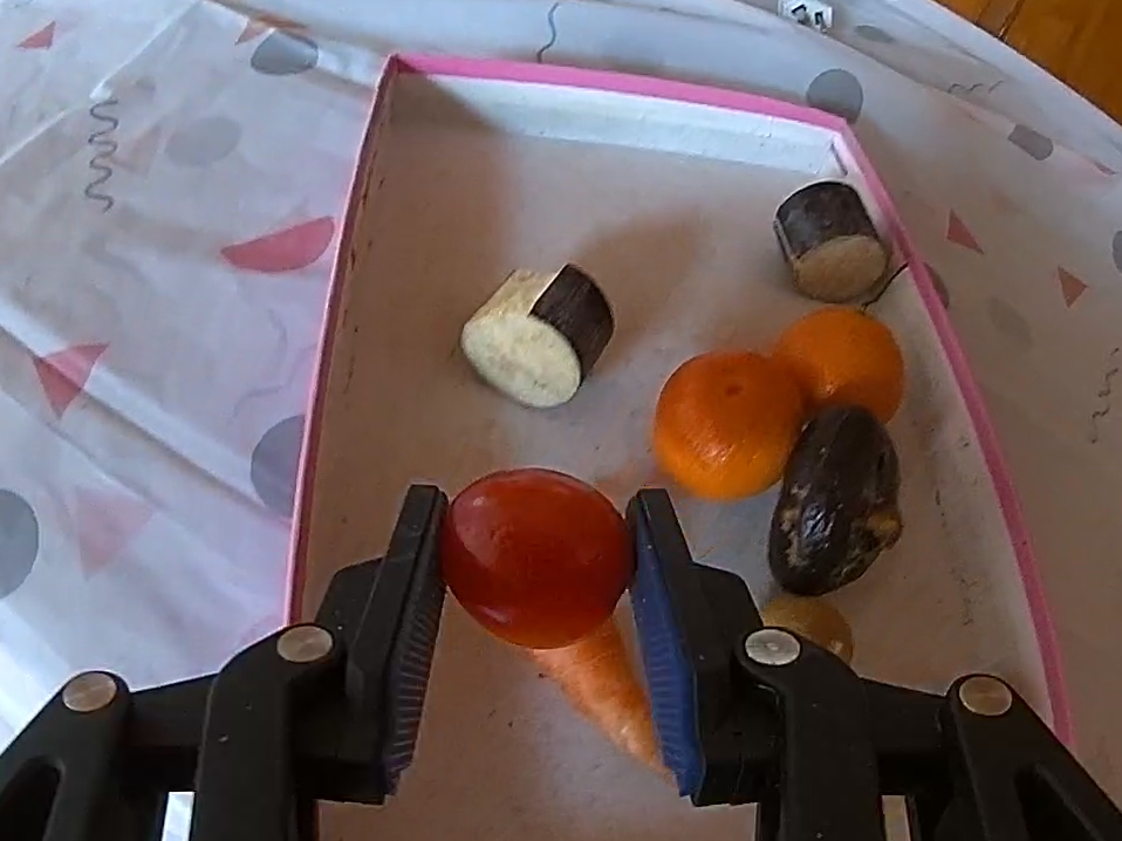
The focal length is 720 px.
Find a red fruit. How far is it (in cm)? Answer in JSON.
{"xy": [535, 552], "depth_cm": 9.8}
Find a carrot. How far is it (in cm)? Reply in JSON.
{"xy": [594, 672], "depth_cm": 13.8}
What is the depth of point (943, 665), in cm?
16.1
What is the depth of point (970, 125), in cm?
32.2
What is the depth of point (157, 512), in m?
0.16
